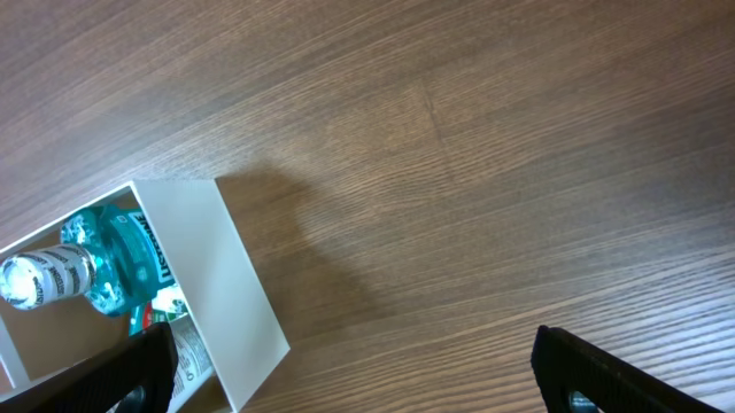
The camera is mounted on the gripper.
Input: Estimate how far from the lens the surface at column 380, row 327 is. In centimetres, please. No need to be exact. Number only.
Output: 35
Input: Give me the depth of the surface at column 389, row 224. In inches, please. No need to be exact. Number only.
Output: 13
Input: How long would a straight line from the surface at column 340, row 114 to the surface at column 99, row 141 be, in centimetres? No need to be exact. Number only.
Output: 26
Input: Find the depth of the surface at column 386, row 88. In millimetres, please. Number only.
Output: 330
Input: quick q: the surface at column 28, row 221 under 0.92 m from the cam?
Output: yep
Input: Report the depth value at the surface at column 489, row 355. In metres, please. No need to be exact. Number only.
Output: 0.33
